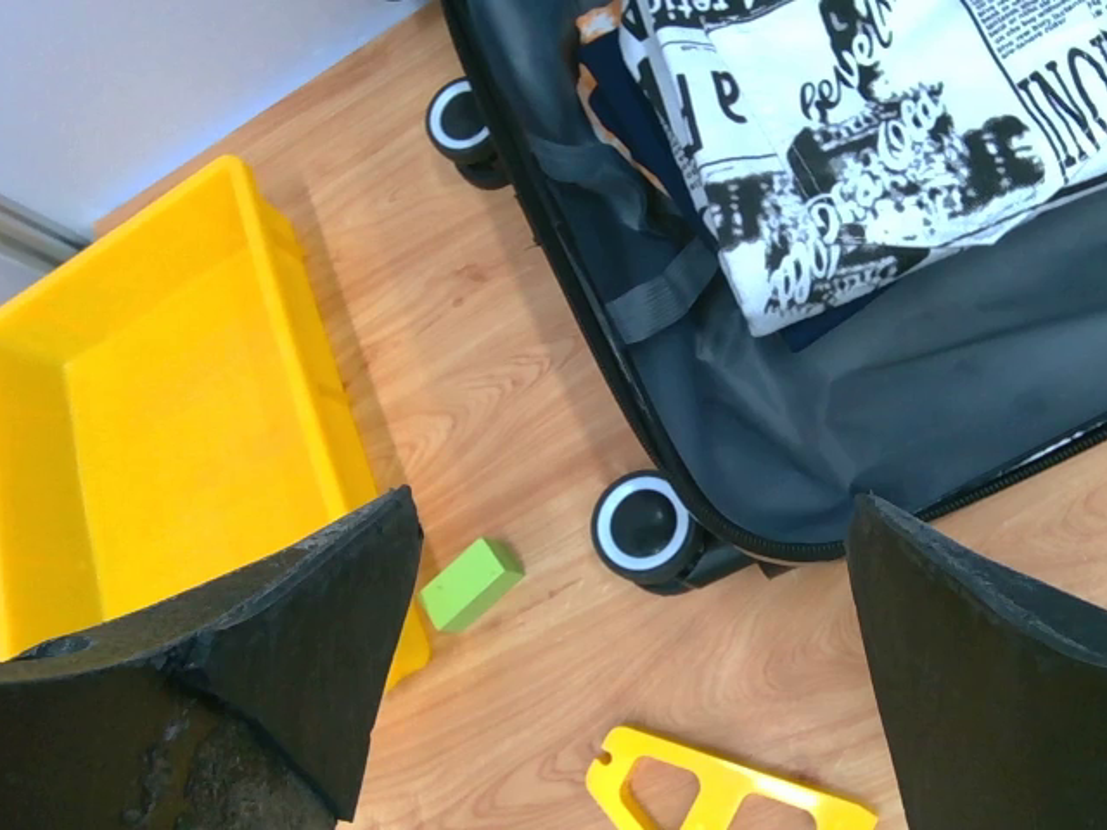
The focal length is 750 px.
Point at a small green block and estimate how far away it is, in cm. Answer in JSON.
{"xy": [476, 580], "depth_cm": 39.4}
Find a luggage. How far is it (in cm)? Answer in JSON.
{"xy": [1045, 338], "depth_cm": 31.6}
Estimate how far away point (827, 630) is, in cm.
36.2
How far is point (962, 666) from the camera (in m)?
0.098
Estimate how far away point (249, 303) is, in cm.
52.7
